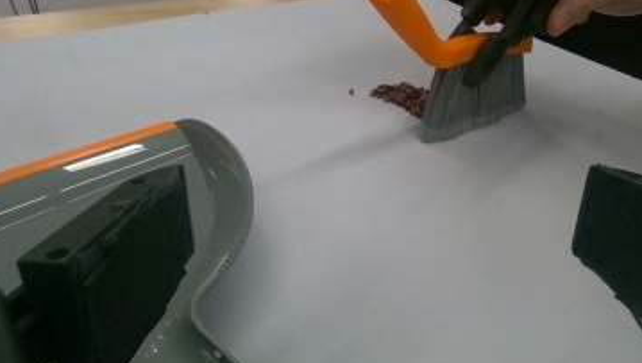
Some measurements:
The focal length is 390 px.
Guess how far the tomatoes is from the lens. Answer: This photo doesn't show any tomatoes.
